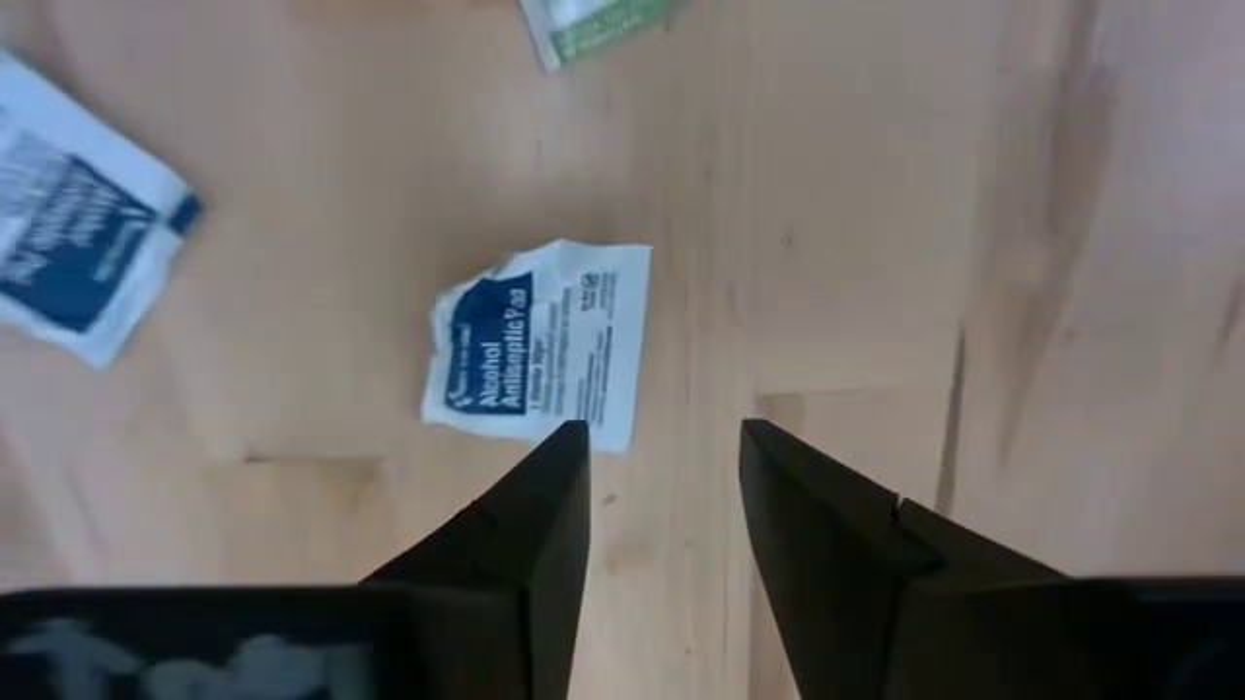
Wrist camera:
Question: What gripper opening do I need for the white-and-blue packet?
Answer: It's about 4.5 cm across.

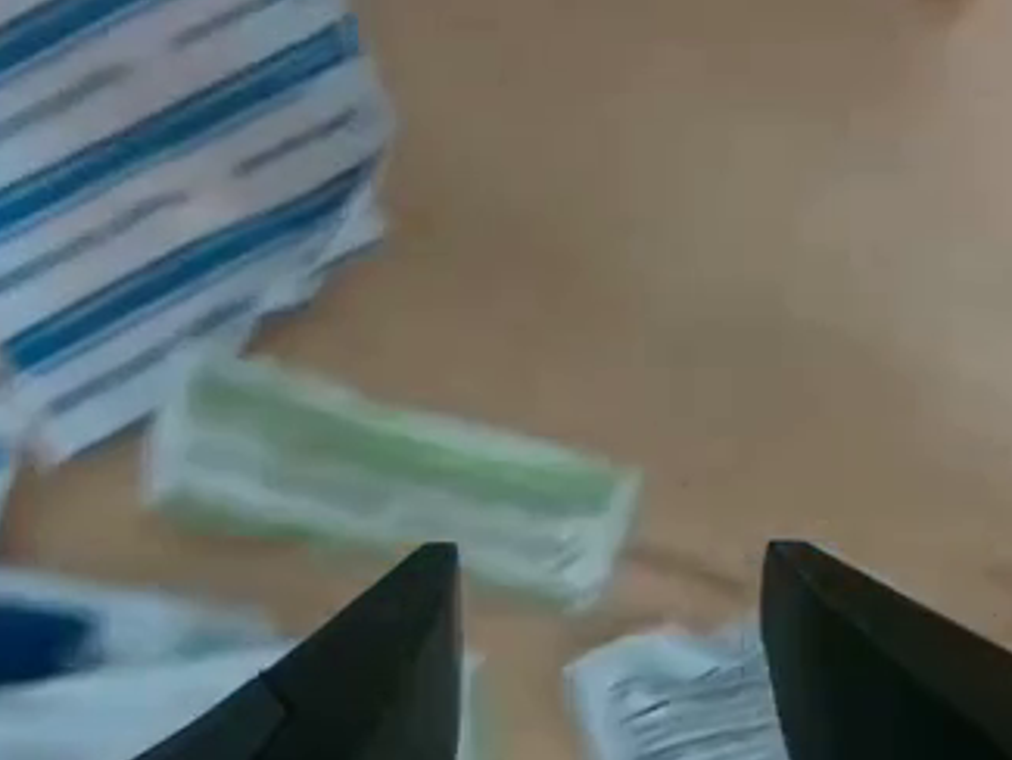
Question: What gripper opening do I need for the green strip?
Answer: It's about 2.0 cm across.

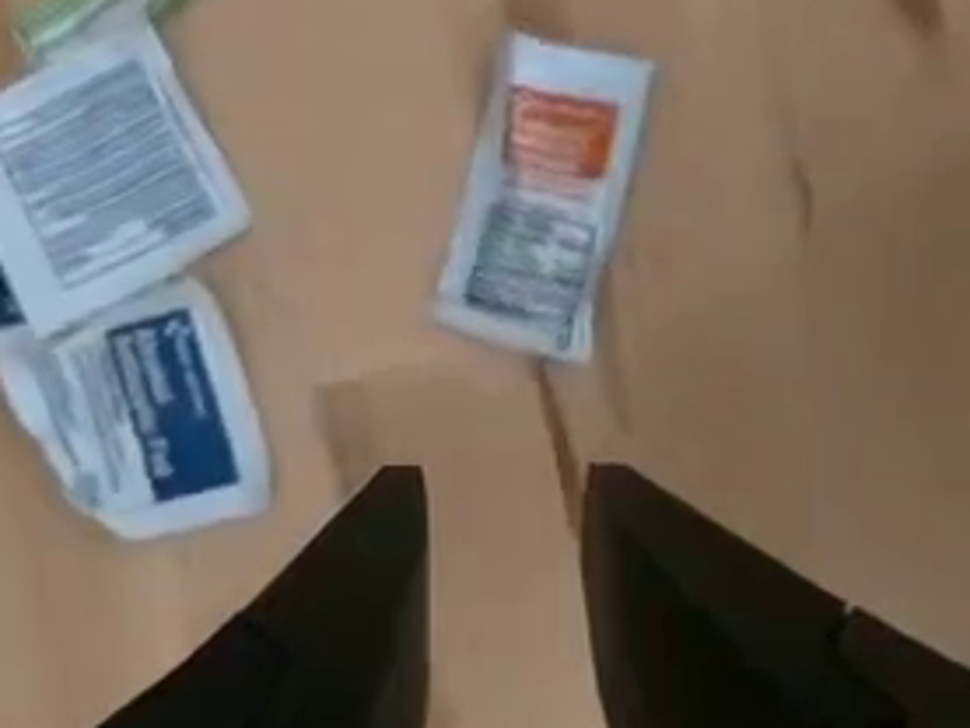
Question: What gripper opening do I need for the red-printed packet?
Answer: It's about 3.2 cm across.

